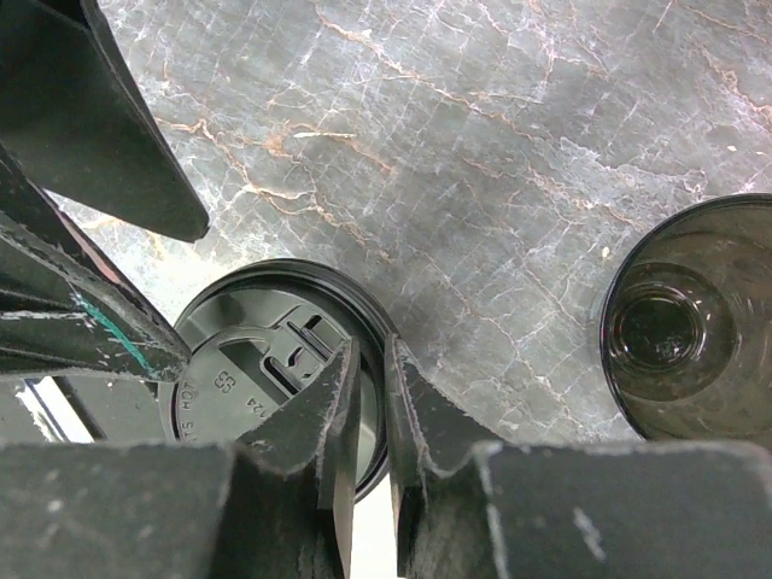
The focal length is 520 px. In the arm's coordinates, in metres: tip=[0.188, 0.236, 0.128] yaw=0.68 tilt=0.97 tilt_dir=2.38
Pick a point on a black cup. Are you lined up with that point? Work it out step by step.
Black cup: pixel (747, 314)
Going straight down, the gripper lands at: (380, 347)
Offset right in the image ≈ 0.145 m
Offset up in the image ≈ 0.012 m
Image right, in the arm's axes = (cos(yaw), sin(yaw)) = (cos(0.68), sin(0.68)) = (0.778, 0.629)
Image up, in the arm's axes = (-sin(yaw), cos(yaw)) = (-0.629, 0.778)
Move = offset right × image right + offset up × image up = 0.145 × (0.778, 0.629) + 0.012 × (-0.629, 0.778) = (0.105, 0.101) m
Target = tip + move = (0.188, 0.236) + (0.105, 0.101) = (0.293, 0.337) m
Length of the move = √(0.105² + 0.101²) = 0.146 m
Lined up (within 0.02 m)? 0.146 ≥ 0.02, so no
